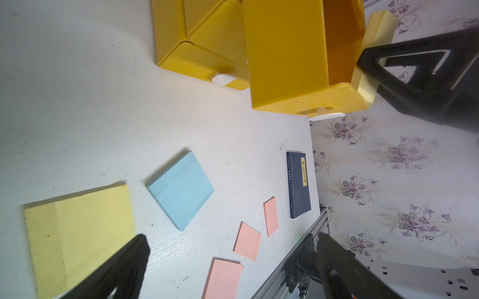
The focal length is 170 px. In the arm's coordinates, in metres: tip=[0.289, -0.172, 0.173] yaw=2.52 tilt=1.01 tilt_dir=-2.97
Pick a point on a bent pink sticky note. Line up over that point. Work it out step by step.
Bent pink sticky note: pixel (225, 272)
Spot straight below the gripper: (135, 209)
Error right in the picture ≈ 0.154 m
Error up in the picture ≈ -0.119 m
Picture right, in the arm's axes = (cos(yaw), sin(yaw)) = (cos(2.52), sin(2.52)) = (-0.813, 0.582)
Picture up, in the arm's axes = (-sin(yaw), cos(yaw)) = (-0.582, -0.813)
Move = error right * picture right + error up * picture up = 0.154 * (-0.813, 0.582) + (-0.119) * (-0.582, -0.813) = (-0.056, 0.186) m
New position = tip + move = (0.289, -0.172) + (-0.056, 0.186) = (0.233, 0.014) m
Length of the move = sqrt((-0.056)^2 + 0.186^2) = 0.194 m
Lined up before the move (within 0.02 m)? 0.194 >= 0.02, so no
